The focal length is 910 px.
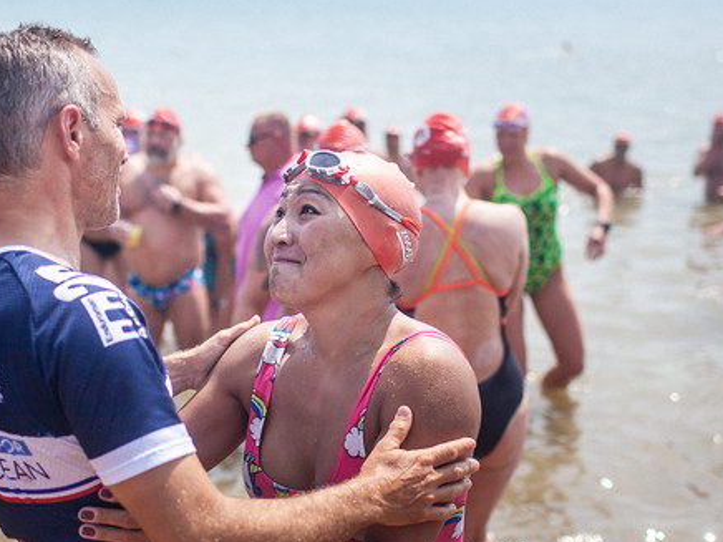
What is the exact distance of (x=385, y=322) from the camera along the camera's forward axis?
2.23 metres

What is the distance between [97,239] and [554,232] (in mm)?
3645

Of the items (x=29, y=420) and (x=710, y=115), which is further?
(x=710, y=115)

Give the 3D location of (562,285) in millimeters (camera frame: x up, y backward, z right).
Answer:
(-106, -6543, 1438)

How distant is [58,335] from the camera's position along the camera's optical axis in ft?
5.12

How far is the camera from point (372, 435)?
2.06 metres

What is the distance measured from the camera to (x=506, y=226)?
409cm

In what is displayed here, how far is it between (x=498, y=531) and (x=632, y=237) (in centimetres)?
851

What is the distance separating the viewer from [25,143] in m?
1.73

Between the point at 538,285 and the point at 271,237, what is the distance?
4.61m

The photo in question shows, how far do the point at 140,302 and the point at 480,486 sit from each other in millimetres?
4021

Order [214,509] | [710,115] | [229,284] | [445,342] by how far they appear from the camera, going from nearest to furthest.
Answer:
[214,509], [445,342], [229,284], [710,115]

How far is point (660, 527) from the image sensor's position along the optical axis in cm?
534

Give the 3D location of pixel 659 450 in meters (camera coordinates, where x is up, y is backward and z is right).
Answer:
(-1.24, -6.37, 2.06)

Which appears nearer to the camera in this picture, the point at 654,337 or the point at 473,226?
the point at 473,226

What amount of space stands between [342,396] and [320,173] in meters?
0.54

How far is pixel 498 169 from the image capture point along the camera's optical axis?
6.82 metres

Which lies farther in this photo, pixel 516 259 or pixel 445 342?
pixel 516 259

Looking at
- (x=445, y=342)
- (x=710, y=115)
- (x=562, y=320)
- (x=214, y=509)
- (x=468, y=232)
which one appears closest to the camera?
(x=214, y=509)

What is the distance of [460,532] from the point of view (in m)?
2.26

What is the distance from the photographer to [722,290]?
10.4m

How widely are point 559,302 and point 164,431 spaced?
206 inches

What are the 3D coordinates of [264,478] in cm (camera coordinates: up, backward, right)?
(-50, -221, -24)
